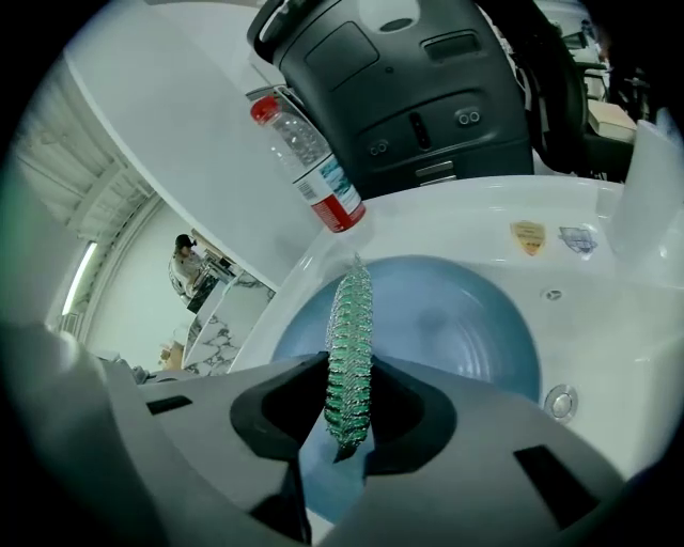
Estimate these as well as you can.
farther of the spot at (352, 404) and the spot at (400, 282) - the spot at (400, 282)
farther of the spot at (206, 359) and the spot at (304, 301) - the spot at (206, 359)
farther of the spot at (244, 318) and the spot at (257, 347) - the spot at (244, 318)
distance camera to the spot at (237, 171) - 0.231 m
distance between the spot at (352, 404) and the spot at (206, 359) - 0.669 m
